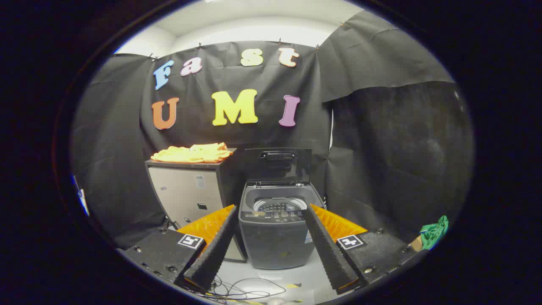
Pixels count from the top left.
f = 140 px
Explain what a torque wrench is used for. A torque wrench is used to tighten bolts or nuts to a specific torque.
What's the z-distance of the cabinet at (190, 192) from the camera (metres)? 0.434
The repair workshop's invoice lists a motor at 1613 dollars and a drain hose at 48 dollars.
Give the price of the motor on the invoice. The motor costs 1613 dollars.
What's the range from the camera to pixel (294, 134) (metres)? 1.108
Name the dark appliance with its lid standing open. It is a top-loading washing machine.
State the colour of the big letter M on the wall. The letter M is yellow.
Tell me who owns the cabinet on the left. I can't tell from the photo who owns the cabinet.
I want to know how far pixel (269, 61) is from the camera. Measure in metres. 0.945
